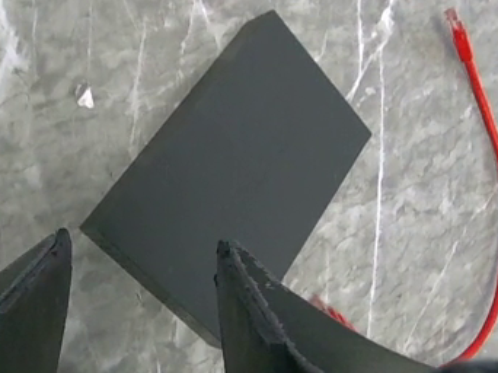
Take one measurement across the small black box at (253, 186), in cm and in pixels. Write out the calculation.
True span ≈ 10.1 cm
Edges: (170, 118), (310, 233)
Apparent span = √((310 − 170)² + (233 − 118)²) = 181 px
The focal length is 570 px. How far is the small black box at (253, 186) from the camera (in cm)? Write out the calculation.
Distance = focal length × true span ÷ apparent span = 570 × 10.1 ÷ 181 = 31.8 cm
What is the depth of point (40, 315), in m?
0.114
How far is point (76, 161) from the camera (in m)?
0.281
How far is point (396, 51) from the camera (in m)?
0.397
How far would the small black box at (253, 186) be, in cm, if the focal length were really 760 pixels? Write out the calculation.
Distance = focal length × true span ÷ apparent span = 760 × 10.1 ÷ 181 = 42.4 cm
